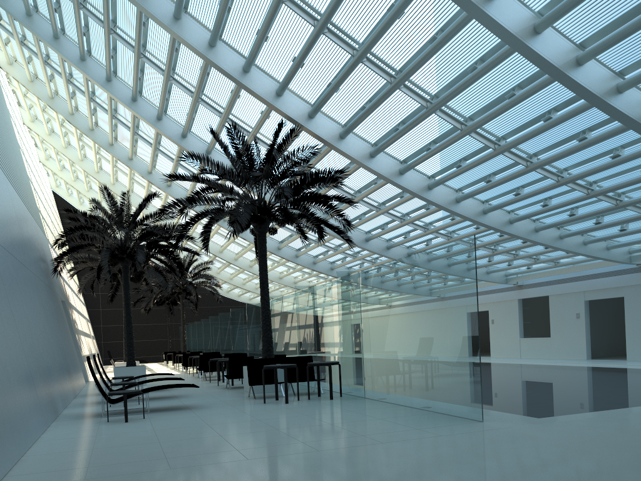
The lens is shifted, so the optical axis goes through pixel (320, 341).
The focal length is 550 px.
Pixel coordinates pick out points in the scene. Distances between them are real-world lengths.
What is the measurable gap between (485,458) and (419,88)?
9.21 metres

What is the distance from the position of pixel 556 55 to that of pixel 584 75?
0.63m

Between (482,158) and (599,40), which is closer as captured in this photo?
(599,40)

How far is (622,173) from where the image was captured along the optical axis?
1273 centimetres

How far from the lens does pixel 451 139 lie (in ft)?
41.3

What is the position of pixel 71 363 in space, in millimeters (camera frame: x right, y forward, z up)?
(-7478, 16360, -643)

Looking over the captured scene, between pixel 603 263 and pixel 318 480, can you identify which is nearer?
pixel 318 480

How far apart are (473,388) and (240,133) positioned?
8.61 meters

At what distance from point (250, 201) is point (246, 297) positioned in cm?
3171

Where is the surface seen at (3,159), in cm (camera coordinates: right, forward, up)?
(-823, 1416, 474)

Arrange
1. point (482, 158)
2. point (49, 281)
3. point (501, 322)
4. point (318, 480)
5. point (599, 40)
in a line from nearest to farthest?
point (318, 480)
point (599, 40)
point (482, 158)
point (49, 281)
point (501, 322)

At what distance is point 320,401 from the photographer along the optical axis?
442 inches

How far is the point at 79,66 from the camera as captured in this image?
17.8 m

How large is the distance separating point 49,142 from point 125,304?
1552 cm

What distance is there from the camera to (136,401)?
12829mm

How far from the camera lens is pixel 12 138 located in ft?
62.0

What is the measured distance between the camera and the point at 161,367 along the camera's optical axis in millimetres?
31826

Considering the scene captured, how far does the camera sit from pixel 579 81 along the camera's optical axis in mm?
9163

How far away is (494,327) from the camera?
1014 inches

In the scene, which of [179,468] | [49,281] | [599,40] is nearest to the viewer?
[179,468]

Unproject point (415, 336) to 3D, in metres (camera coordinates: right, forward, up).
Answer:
(1.62, 9.34, 0.09)

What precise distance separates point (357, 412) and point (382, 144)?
7.84 meters

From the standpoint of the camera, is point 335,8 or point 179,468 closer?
point 179,468
